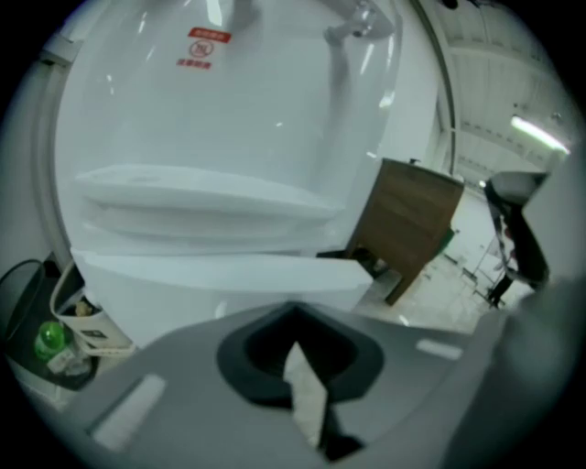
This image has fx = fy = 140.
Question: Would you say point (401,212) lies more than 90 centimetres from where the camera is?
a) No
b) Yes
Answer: a)

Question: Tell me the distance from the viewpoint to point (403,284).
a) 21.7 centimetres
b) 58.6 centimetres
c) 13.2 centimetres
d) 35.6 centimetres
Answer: b)

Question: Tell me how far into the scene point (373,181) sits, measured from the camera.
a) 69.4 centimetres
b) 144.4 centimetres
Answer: a)

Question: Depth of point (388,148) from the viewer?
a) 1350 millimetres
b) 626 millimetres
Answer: b)

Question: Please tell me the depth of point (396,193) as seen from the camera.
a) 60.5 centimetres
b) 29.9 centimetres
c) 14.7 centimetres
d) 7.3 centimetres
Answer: a)

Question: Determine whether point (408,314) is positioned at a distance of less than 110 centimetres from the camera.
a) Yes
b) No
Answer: a)

